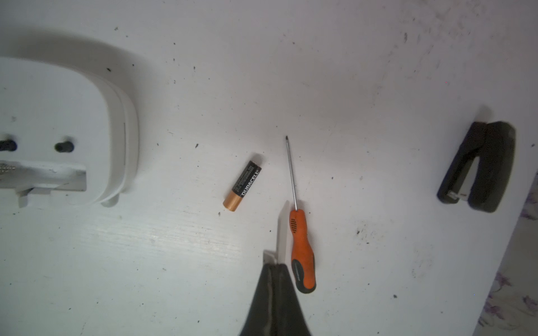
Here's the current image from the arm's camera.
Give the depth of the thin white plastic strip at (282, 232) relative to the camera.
Close to 21.2 cm.
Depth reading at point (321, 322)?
About 24.5 cm from the camera.
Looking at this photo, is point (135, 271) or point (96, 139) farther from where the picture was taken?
Farther: point (135, 271)
